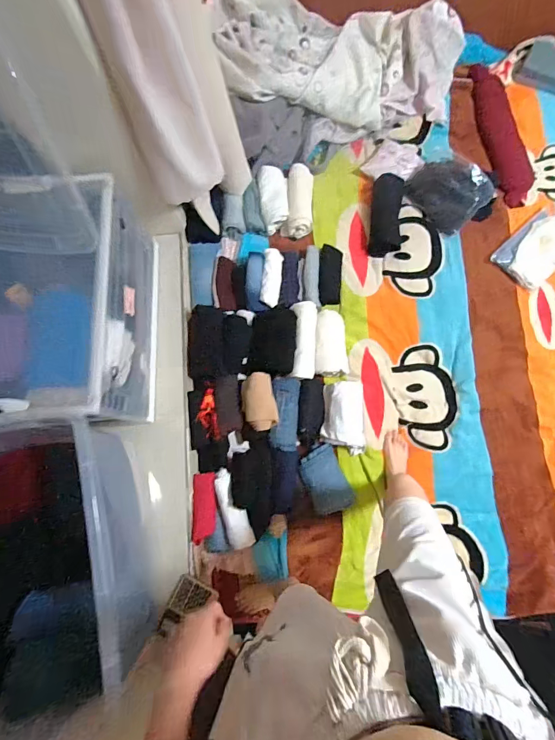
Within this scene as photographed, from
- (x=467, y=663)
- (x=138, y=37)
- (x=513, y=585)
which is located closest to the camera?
(x=467, y=663)

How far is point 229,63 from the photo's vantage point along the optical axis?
1192 mm

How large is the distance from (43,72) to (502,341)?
151.5 centimetres

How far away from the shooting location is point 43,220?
3.066 ft

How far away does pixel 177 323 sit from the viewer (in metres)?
1.306

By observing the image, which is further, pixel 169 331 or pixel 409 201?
pixel 409 201

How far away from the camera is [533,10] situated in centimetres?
152.7

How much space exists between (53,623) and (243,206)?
1469mm

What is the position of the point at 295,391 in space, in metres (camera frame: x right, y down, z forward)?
(0.061, 0.075, 1.288)

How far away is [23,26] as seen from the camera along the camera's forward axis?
68.7cm

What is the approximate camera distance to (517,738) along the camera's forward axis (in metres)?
0.351

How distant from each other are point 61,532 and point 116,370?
21.03 inches

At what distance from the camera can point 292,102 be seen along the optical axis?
133.8 centimetres

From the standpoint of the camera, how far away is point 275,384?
1264 millimetres

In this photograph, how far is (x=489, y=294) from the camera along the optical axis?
138.3 cm

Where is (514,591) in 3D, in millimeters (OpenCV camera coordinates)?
(745, 697, 1162)

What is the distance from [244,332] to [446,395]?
0.762 metres

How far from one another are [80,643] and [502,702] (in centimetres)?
104.0

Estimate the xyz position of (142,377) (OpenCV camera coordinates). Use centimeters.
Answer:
(-42.9, 2.3, 117.0)

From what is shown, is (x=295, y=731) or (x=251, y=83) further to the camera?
(x=251, y=83)

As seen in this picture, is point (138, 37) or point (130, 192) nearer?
point (138, 37)

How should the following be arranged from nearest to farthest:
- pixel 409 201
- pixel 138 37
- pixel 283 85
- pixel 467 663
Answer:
pixel 467 663 → pixel 138 37 → pixel 283 85 → pixel 409 201

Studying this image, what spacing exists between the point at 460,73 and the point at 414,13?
32.4 cm
